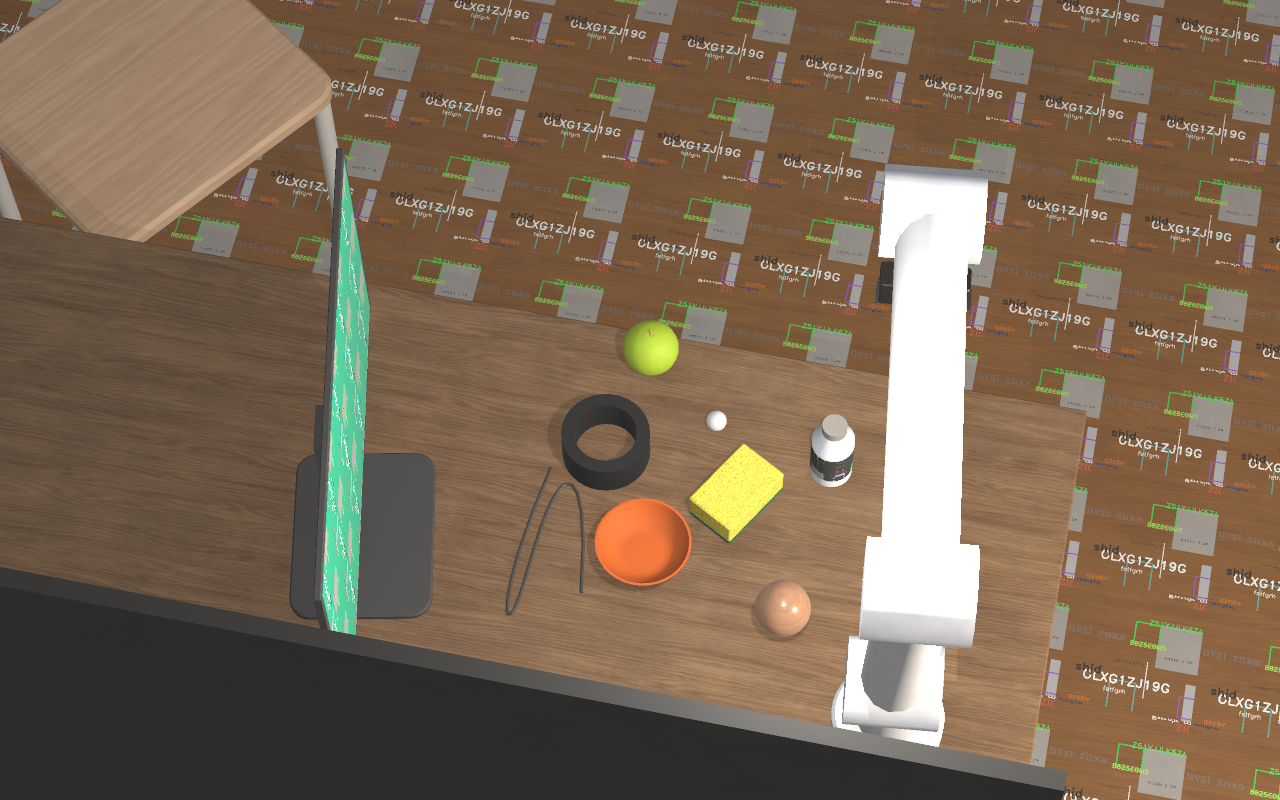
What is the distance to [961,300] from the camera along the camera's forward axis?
3079 mm

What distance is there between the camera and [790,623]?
3.484m

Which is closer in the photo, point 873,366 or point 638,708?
point 638,708

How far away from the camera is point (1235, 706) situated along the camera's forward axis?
446.5 centimetres

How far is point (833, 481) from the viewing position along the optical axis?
142.26 inches

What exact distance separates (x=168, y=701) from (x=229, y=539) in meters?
0.501

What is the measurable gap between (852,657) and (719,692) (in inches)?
8.92

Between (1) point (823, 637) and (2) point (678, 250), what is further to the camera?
(2) point (678, 250)

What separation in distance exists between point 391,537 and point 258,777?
424 millimetres

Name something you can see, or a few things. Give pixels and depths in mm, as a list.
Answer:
- monitor [356, 484]: 3472 mm
- sponge [736, 493]: 3579 mm

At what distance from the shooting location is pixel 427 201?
4.914 meters

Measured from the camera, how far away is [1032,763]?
14.514ft

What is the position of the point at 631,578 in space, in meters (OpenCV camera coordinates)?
(-0.010, 0.213, 3.557)

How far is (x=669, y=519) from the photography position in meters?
3.587

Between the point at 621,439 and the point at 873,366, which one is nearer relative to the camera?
the point at 621,439

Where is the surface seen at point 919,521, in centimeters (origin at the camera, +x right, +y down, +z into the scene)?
(27.1, 11.8, 289.5)

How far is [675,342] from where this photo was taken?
12.051 ft

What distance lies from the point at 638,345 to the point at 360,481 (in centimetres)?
39.2
